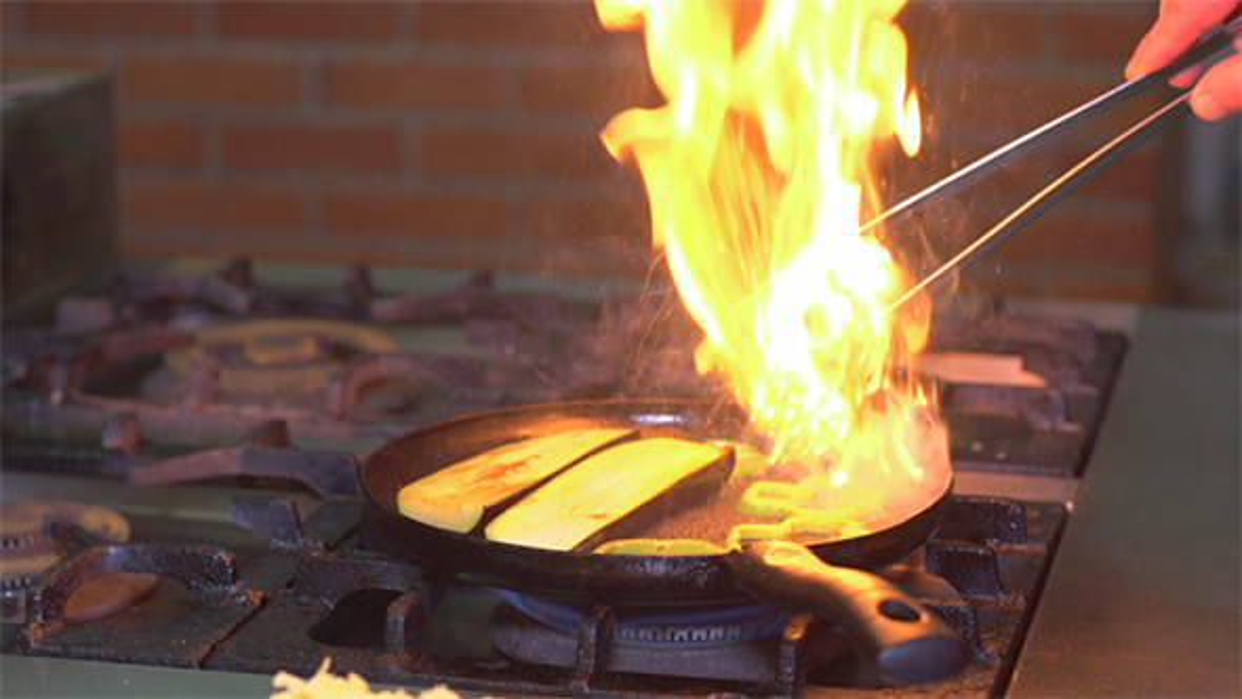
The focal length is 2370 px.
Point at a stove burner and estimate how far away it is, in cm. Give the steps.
Pixel: (662, 622)
Endpoints: (497, 594), (784, 628)
Apparent size = √((784 - 497)² + (628 - 594)²) = 289 px
Actual size ≈ 13.4 cm
Distance = focal length · actual size / apparent size = 2370 · 13.4 / 289 = 109.9 cm
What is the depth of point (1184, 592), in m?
1.162
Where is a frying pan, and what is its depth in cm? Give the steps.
Pixel: (674, 577)
Endpoints: (367, 460), (969, 649)
Apparent size = √((969 - 367)² + (649 - 460)²) = 631 px
Actual size ≈ 28.1 cm
Distance = focal length · actual size / apparent size = 2370 · 28.1 / 631 = 105.5 cm
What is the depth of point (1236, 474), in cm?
134.2
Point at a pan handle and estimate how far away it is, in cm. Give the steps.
Pixel: (853, 609)
Endpoints: (733, 550), (963, 666)
Apparent size = √((963 - 733)² + (666 - 550)²) = 258 px
Actual size ≈ 10.3 cm
Distance = focal length · actual size / apparent size = 2370 · 10.3 / 258 = 94.6 cm
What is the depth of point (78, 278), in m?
1.751
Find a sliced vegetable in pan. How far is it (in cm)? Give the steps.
Pixel: (613, 493)
Endpoints: (487, 535), (731, 453)
Apparent size = √((731 - 487)² + (535 - 453)²) = 257 px
Actual size ≈ 12.9 cm
Distance = focal length · actual size / apparent size = 2370 · 12.9 / 257 = 119.0 cm
